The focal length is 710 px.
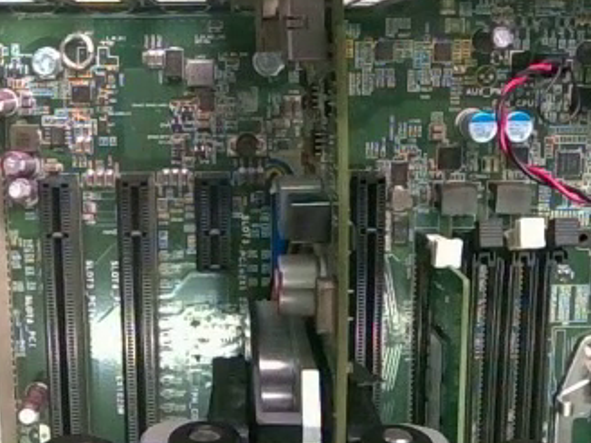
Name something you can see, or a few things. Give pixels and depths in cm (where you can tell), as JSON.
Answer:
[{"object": "gpu", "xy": [296, 375]}, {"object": "motherboard", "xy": [130, 103], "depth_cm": 18.5}]

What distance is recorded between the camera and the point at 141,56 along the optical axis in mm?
183

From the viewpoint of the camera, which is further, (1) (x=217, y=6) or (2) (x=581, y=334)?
(2) (x=581, y=334)

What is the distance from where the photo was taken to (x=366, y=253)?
19.3 centimetres

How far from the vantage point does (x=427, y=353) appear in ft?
0.655

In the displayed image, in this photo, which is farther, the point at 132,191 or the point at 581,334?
the point at 581,334

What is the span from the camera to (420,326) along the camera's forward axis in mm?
203

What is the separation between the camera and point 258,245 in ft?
0.643

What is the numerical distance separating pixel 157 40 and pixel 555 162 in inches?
4.47

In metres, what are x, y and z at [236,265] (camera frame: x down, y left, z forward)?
(0.012, 0.016, 0.197)

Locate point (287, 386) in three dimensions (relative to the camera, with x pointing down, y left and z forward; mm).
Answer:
(28, 2, 123)

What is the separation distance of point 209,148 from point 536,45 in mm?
92

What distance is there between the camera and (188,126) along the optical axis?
7.39 inches

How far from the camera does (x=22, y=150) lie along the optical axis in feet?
0.601

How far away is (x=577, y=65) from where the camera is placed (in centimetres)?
19.2

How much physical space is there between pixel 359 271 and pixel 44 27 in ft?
0.347

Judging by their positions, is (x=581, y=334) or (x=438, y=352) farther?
(x=581, y=334)

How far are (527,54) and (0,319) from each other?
157 mm
